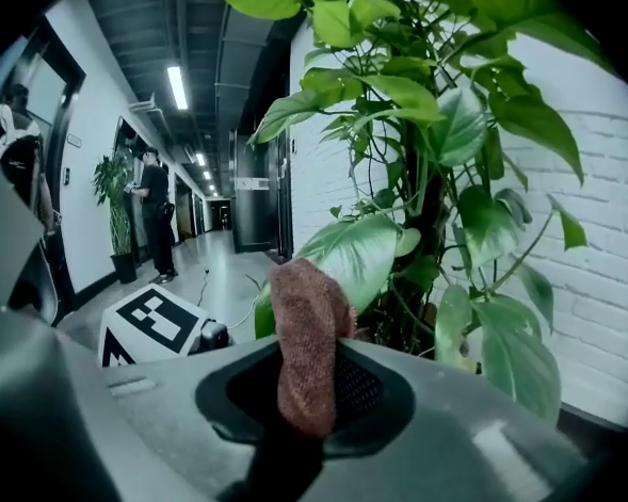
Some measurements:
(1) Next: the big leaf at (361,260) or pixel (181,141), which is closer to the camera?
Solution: The big leaf at (361,260) is closer.
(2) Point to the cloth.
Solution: (309,344)
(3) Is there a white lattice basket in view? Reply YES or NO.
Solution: NO
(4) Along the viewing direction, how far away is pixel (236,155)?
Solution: That's 2612 mm.
